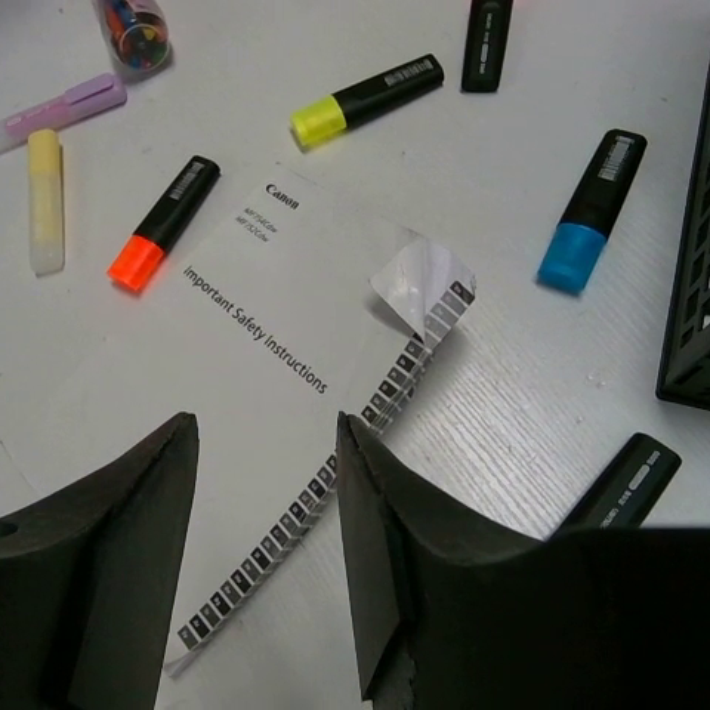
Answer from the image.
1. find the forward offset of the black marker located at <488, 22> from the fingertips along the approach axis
0.34 meters
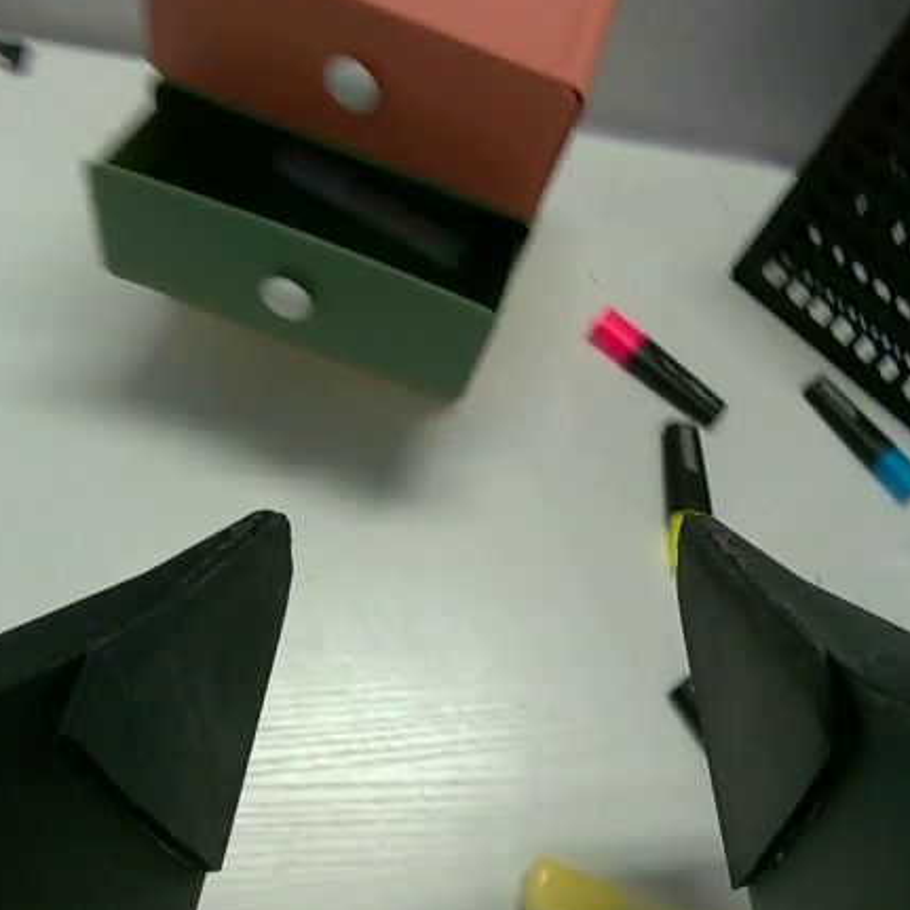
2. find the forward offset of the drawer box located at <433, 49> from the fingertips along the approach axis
0.25 meters
